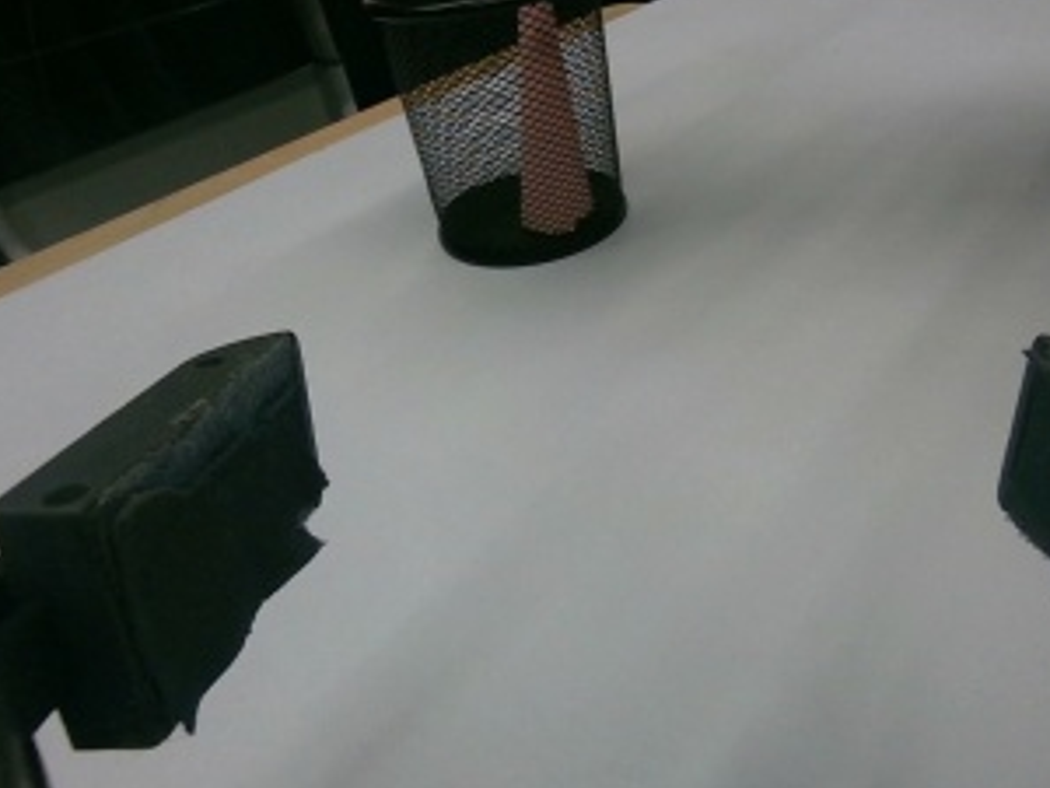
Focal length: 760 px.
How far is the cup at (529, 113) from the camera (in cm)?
29.6
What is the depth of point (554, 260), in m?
0.315
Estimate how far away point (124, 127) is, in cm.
155.9
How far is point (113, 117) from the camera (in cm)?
154.2
